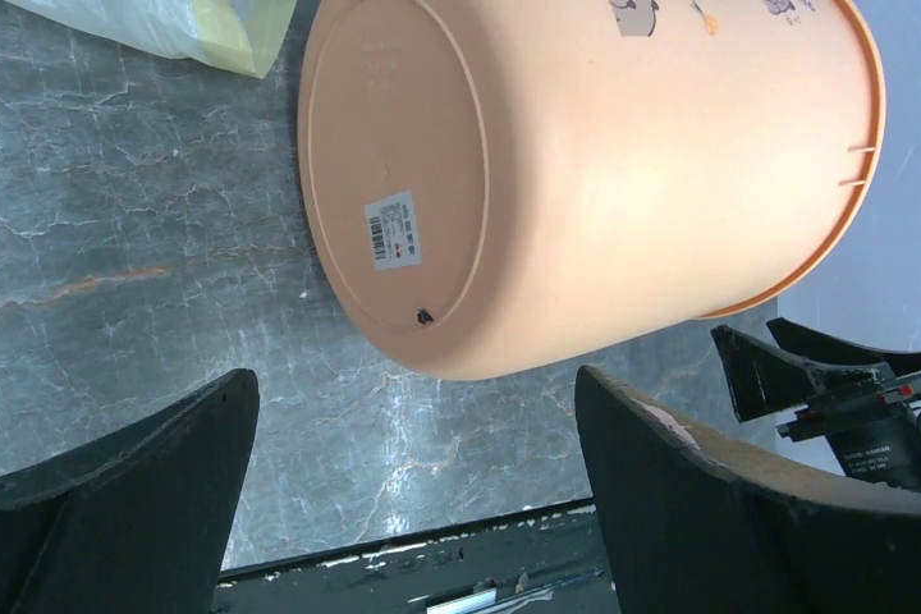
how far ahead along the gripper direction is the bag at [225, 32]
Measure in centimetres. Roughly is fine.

19 centimetres.

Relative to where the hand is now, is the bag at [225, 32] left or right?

Left.

